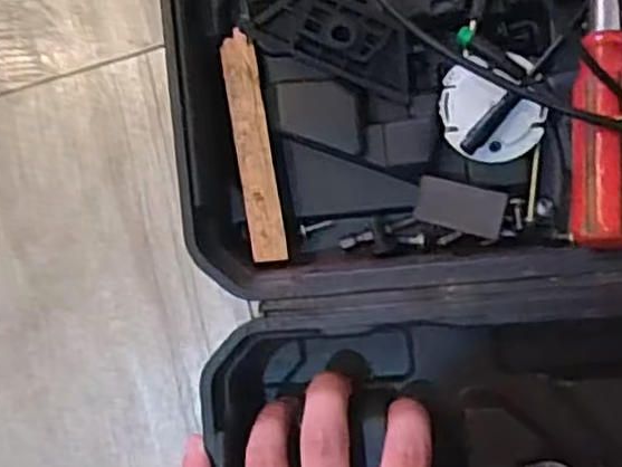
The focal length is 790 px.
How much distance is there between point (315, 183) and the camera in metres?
0.39

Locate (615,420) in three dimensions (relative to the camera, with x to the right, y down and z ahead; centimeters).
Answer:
(13.6, 8.4, 35.6)

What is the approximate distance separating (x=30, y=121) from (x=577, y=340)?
292 millimetres

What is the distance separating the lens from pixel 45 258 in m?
0.42

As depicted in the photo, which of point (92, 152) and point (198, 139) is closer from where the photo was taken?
point (198, 139)

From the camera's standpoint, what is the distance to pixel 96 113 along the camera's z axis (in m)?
0.41

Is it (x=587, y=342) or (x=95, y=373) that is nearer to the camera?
(x=587, y=342)

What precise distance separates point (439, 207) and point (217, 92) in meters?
0.12

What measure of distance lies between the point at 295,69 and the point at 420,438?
177 mm

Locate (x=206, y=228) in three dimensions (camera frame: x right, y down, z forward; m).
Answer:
(-0.047, -0.002, 0.356)

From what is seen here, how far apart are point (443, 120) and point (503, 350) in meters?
0.11

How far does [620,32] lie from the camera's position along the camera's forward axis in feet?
1.05

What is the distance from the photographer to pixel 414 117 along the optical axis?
0.36m

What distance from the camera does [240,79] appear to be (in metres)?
0.37

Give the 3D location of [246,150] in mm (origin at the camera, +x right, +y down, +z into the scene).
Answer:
(-30, -39, 370)

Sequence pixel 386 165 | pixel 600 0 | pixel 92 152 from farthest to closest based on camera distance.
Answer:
pixel 92 152 > pixel 386 165 > pixel 600 0

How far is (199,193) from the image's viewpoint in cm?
35.5

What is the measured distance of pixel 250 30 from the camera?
0.36 meters

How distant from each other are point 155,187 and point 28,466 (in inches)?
6.47

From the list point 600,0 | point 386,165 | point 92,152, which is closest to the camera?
point 600,0

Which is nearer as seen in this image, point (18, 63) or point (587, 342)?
point (587, 342)

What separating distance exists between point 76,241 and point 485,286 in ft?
0.69

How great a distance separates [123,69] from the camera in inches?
15.91
